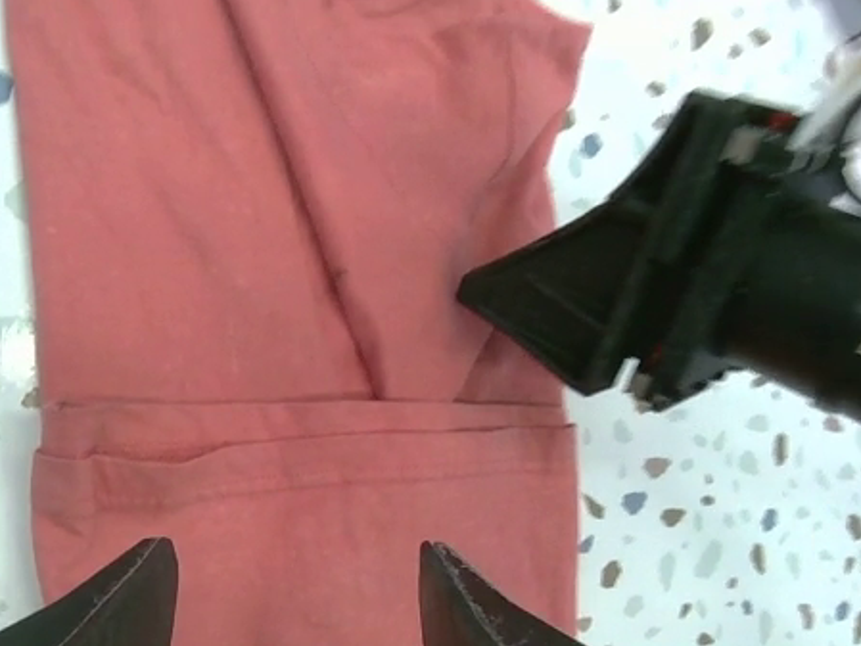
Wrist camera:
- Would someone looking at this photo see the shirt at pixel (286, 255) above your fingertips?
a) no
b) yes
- b)
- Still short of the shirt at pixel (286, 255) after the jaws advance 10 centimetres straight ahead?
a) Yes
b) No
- a)
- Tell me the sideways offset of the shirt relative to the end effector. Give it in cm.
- 1.1 centimetres to the left
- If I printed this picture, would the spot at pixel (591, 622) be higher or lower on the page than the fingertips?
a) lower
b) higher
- a)
